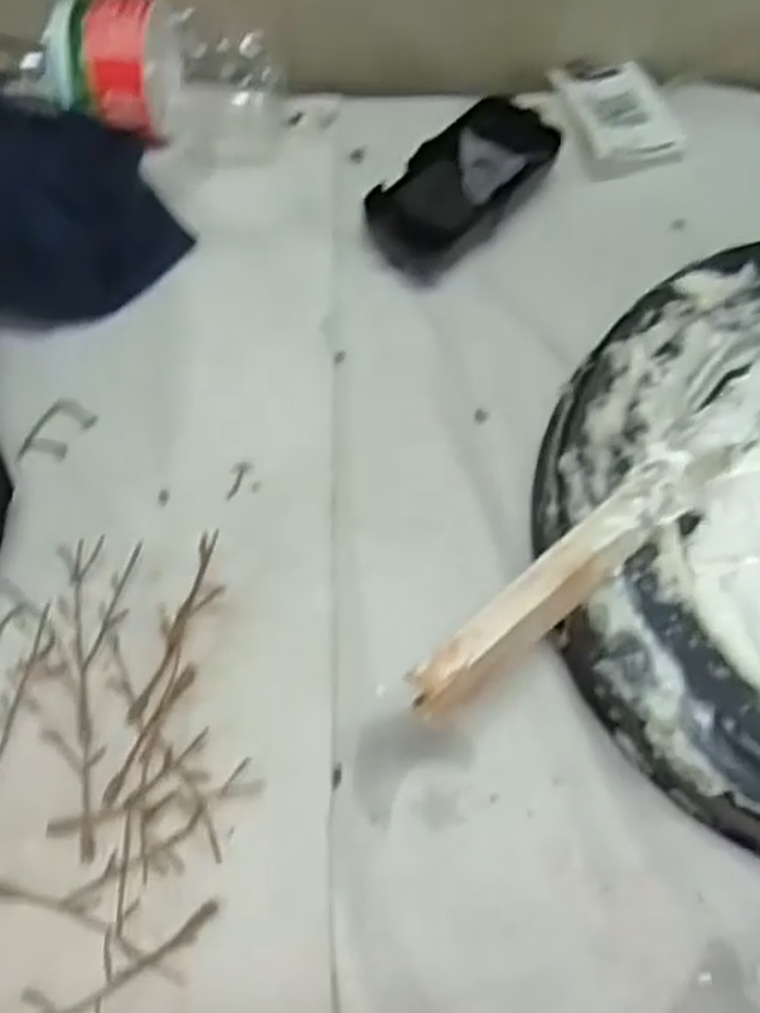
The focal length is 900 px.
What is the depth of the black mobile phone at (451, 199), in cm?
45.4
